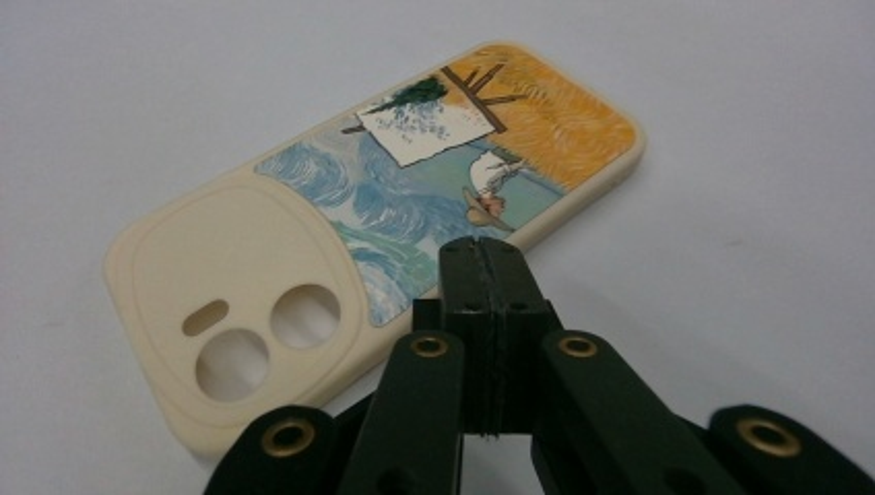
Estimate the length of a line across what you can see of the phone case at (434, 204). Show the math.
True size ≈ 16.9 cm
Opposite edges: (139, 358), (618, 110)
Apparent size = sqrt((618 - 139)^2 + (358 - 110)^2) = 539 px
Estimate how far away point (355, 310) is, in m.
0.122
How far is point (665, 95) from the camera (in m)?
0.181
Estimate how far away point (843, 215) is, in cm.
14.9
